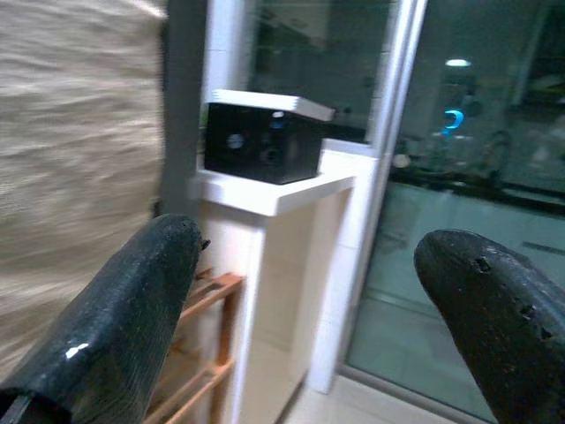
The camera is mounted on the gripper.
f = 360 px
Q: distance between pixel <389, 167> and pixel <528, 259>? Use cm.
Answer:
104.9 cm
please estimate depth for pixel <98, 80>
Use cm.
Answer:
It's about 31.5 cm away.
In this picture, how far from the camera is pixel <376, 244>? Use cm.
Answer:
It's roughly 117.6 cm from the lens.
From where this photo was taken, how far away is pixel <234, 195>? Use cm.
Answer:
It's about 60.3 cm away.
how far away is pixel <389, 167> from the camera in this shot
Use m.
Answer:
1.076 m or so.
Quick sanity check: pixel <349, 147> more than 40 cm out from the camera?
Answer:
Yes.
